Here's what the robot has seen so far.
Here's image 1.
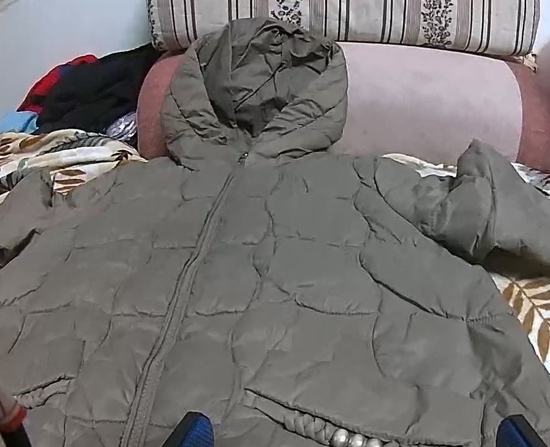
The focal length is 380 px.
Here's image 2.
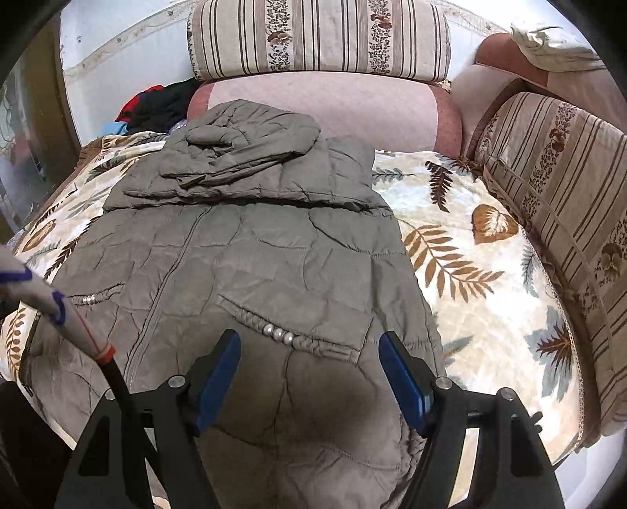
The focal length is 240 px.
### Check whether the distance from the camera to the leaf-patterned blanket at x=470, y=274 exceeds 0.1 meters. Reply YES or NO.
YES

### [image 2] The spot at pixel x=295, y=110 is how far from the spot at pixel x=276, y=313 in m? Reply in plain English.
It comes to 0.538 meters.

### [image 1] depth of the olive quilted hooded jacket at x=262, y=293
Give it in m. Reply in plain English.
Depth: 0.289 meters.

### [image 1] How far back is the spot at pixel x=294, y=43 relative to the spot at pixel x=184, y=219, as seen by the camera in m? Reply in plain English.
It's 0.176 meters farther away.

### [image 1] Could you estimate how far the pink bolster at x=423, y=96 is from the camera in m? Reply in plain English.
It's about 0.599 meters away.

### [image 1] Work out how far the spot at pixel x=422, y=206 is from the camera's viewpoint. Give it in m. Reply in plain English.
Roughly 0.367 meters from the viewpoint.

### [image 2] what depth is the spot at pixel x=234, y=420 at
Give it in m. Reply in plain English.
Estimated at 0.146 meters.

